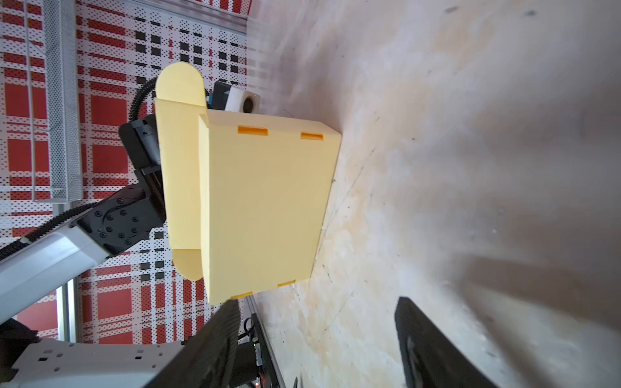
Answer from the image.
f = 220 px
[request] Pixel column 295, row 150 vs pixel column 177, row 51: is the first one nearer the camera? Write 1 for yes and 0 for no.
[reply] 1
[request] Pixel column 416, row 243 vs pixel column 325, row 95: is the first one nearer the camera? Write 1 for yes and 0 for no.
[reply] 1
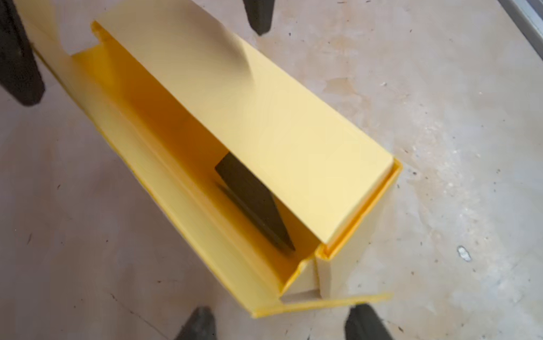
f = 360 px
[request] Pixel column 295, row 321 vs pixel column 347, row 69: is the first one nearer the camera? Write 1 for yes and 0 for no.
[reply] 1
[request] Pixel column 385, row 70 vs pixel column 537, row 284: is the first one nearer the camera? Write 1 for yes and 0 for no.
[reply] 0
